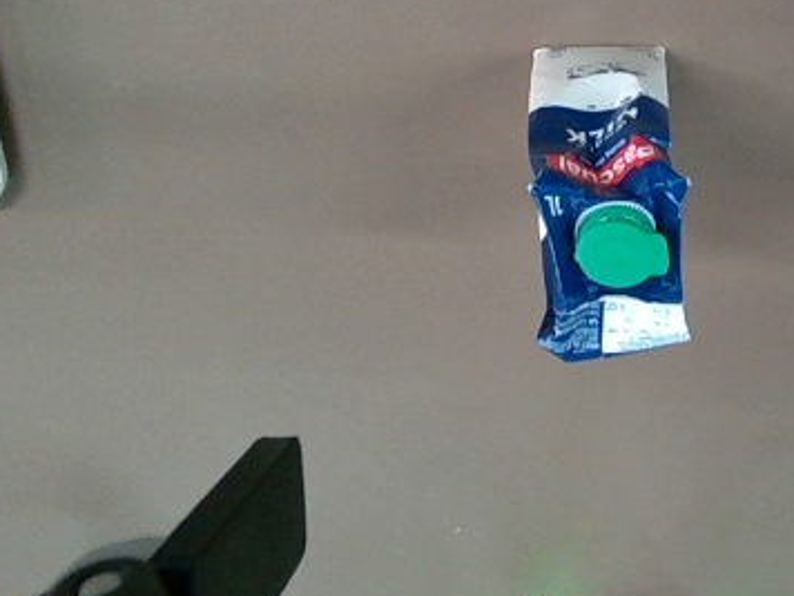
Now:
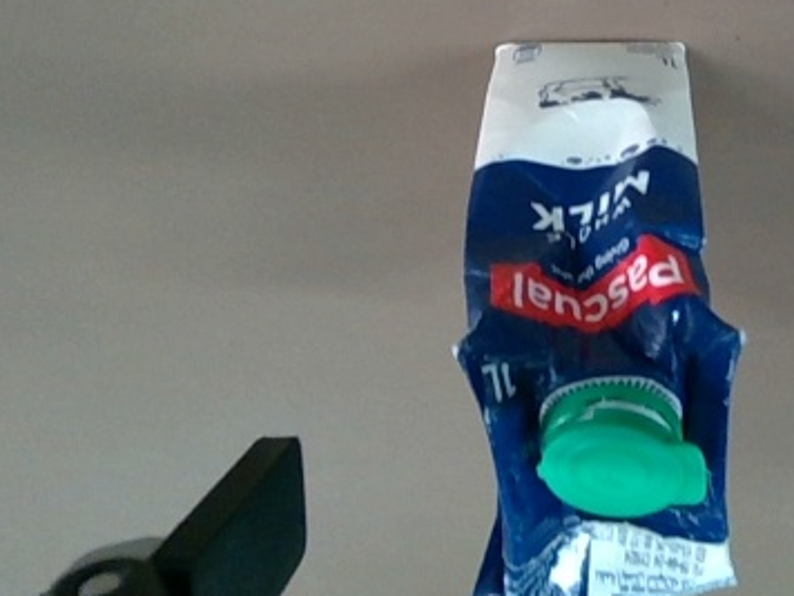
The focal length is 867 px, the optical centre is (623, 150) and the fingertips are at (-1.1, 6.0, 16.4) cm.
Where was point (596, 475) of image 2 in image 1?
[607, 258]
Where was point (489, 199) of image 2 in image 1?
[540, 126]
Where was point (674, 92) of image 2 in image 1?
[655, 71]
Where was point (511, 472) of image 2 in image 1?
[559, 259]
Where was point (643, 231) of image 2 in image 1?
[633, 133]
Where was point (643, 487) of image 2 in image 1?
[634, 264]
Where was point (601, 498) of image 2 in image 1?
[610, 274]
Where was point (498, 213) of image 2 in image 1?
[546, 132]
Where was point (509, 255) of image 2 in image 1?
[555, 150]
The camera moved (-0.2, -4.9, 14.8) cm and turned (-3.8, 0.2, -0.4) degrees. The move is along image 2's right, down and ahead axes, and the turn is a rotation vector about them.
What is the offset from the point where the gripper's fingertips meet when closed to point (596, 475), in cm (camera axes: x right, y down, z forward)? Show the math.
Match in image 1: (607, 258)
Lens distortion: small
With the camera's turn undone = (607, 258) rotated by (3.8, -0.2, 0.4) degrees = (604, 200)
Shift in y = 200 − 475 = -275 px
Pixels from centre = 200 − 150 = 50 px
Depth = (focal length × move down − pixels from centre × move ahead) ÷ shift = (867 × (-4.9) − 50 × 14.8) ÷ (-275) = (-4248.3 − 740) ÷ (-275) = -4988.3 ÷ (-275) = 18.1 cm
Right of the camera = (x − centre x) × depth ÷ focal length = (596 − 623) × 18.1 ÷ 867 = -0.6 cm
Down from the camera = (y − centre y) × depth ÷ focal length = (475 − 150) × 18.1 ÷ 867 = 6.8 cm
Offset = (right, down, depth) − fingertips = (-0.6, 6.8, 18.1) − (-1.1, 6.0, 16.4) = (0.5, 0.8, 1.7) cm
Is that point where the fingertips would close? no
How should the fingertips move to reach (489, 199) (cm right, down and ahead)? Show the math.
Match in image 1: (540, 126)
Lens distortion: small
With the camera's turn undone = (540, 126) rotated by (3.8, -0.2, 0.4) degrees = (537, 68)
Shift in y = 68 − 199 = -131 px
Pixels from centre = 68 − 150 = -82 px
Depth = (focal length × move down − pixels from centre × move ahead) ÷ shift = (867 × (-4.9) − (-82) × 14.8) ÷ (-131) = (-4248.3 − (-1213.6)) ÷ (-131) = -3034.7 ÷ (-131) = 23.2 cm
Right of the camera = (x − centre x) × depth ÷ focal length = (489 − 623) × 23.2 ÷ 867 = -3.6 cm
Down from the camera = (y − centre y) × depth ÷ focal length = (199 − 150) × 23.2 ÷ 867 = 1.3 cm
Offset = (right, down, depth) − fingertips = (-3.6, 1.3, 23.2) − (-1.1, 6.0, 16.4) = (-2.5, -4.7, 6.8) cm
Is that point where the fingertips would close? no
